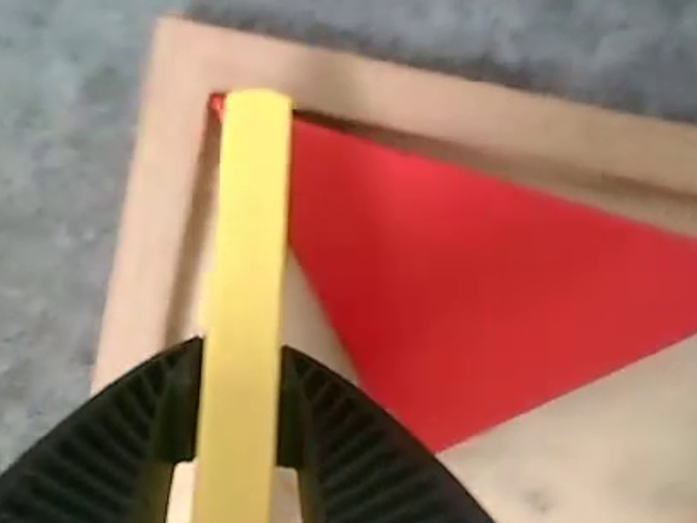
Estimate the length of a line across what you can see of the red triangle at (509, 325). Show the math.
Real size ≈ 4.1 cm
Edges: (476, 433), (550, 194)
Apparent size = sqrt((550 - 476)^2 + (433 - 194)^2) = 250 px
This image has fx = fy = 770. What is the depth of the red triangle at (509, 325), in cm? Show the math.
Depth = focal length * real size / apparent size = 770 * 4.1 / 250 = 12.6 cm
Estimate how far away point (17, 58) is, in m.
0.13
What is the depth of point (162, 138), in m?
0.12
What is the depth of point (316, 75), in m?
0.12
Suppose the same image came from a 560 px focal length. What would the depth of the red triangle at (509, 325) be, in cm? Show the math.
Depth = focal length * real size / apparent size = 560 * 4.1 / 250 = 9.2 cm
